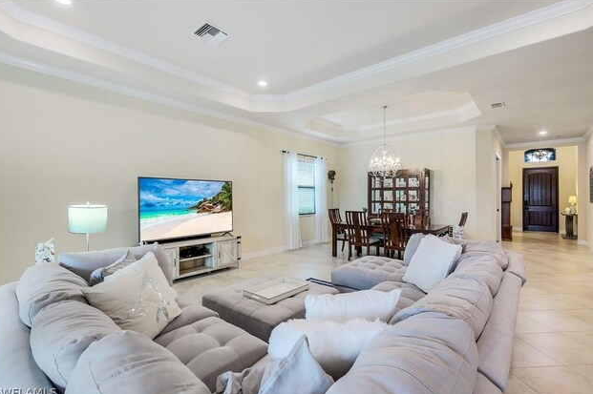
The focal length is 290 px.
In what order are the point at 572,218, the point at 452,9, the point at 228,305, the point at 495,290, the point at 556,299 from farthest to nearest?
the point at 572,218 > the point at 556,299 > the point at 452,9 > the point at 228,305 > the point at 495,290

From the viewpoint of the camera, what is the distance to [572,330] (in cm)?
263

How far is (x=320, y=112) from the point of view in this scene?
16.2ft

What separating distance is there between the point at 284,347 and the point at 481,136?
6.64 m

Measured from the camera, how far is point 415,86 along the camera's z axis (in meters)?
3.74

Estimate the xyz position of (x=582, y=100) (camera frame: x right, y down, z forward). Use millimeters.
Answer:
(4438, -1498, 4493)

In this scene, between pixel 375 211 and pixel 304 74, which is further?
pixel 375 211

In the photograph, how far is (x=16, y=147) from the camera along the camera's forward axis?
3102 mm

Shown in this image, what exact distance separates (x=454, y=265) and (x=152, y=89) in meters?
4.18

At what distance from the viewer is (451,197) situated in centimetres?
639

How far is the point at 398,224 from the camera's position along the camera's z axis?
476cm

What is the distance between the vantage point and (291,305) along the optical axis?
7.20ft

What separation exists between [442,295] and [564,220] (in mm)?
11258

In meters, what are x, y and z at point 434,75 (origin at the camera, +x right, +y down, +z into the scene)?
(1.65, -1.45, 3.44)

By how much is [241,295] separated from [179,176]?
2.77 m

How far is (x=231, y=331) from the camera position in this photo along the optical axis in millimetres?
1709

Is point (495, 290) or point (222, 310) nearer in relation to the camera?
point (495, 290)

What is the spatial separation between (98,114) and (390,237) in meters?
4.70

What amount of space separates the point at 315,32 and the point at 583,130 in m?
7.20

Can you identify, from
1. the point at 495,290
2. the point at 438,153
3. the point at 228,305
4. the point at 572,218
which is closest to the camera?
the point at 495,290

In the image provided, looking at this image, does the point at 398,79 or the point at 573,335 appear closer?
the point at 573,335

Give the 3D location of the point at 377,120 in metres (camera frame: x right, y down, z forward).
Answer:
(1.90, -1.79, 6.75)

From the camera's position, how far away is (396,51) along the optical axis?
11.1ft
